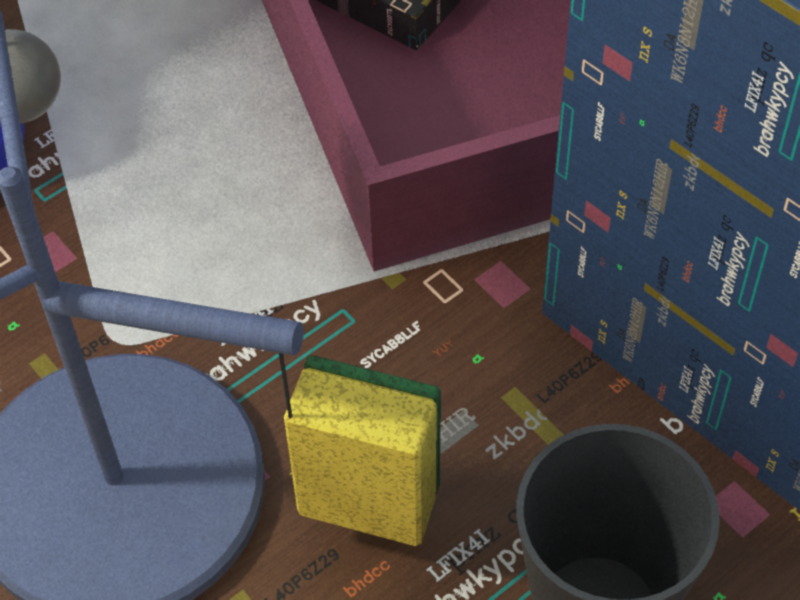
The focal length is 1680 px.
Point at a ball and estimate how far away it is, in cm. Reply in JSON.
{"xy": [32, 74], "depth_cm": 69.9}
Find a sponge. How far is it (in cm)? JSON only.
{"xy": [365, 449], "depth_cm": 70.2}
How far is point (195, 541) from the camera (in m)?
0.785
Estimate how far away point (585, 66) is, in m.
0.697
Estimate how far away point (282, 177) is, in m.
0.920
